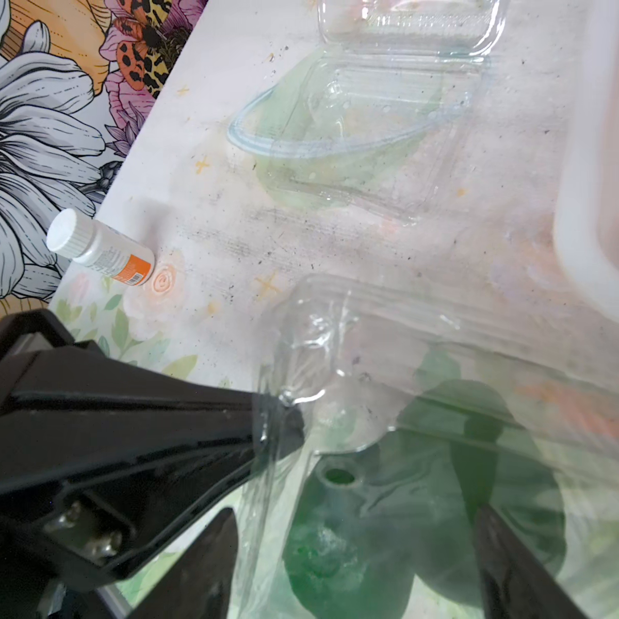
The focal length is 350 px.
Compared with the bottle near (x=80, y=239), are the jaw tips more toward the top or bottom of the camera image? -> Bottom
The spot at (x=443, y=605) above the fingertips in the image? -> No
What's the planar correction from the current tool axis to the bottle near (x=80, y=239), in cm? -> Left 24.4 cm / up 1.2 cm
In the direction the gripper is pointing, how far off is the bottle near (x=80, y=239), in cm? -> 24.2 cm
